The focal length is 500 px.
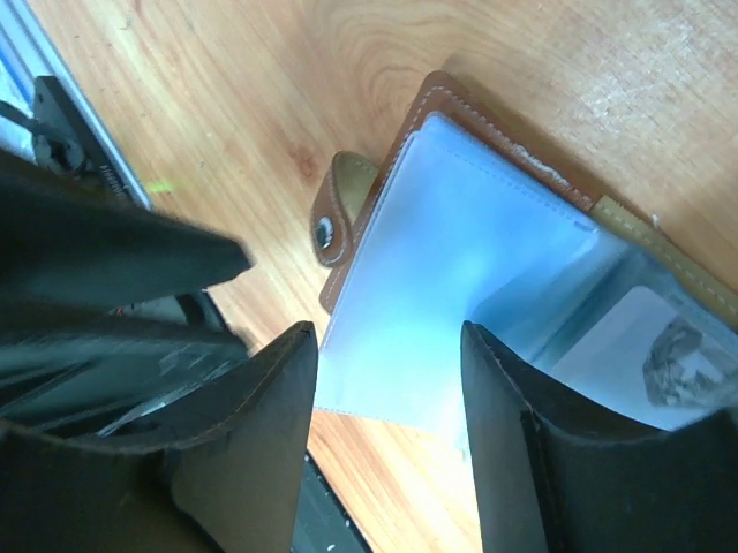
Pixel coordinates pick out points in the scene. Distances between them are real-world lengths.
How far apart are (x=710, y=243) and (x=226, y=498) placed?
0.375 ft

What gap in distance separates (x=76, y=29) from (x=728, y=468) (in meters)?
0.36

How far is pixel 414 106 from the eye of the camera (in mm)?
153

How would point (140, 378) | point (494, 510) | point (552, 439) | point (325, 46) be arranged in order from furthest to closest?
point (325, 46) → point (140, 378) → point (494, 510) → point (552, 439)

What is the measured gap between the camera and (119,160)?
0.30 m

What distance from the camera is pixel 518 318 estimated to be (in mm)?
142

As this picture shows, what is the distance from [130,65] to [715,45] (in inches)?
10.27

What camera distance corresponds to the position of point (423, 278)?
147 millimetres

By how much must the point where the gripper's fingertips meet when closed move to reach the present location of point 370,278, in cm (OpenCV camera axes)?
(0.1, -1.7, 0.0)

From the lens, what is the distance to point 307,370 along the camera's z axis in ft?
0.42

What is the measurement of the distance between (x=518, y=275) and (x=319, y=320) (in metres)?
0.10

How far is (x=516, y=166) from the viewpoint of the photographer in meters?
0.14

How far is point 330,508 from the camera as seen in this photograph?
254mm

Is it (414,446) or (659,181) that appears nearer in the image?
(659,181)

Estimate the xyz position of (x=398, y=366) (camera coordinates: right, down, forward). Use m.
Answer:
(0.010, 0.030, 0.162)

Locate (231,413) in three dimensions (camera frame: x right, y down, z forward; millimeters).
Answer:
(-22, 22, 80)

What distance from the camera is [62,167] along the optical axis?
331mm

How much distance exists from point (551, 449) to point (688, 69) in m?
0.09

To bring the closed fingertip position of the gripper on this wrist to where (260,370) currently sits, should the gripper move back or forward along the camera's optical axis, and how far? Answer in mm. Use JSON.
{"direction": "back", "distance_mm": 47}

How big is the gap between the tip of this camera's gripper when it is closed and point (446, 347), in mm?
26

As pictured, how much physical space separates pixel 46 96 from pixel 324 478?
29.1 cm

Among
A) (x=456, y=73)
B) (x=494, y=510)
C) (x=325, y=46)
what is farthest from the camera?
(x=325, y=46)

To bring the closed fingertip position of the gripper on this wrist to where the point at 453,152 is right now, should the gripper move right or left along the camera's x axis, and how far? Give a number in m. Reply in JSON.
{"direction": "right", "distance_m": 0.023}

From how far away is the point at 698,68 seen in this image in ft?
0.34

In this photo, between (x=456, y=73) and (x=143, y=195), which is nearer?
(x=456, y=73)

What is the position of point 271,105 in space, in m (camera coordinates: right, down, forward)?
(-0.038, -0.068, 0.197)

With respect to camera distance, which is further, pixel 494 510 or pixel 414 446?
pixel 414 446
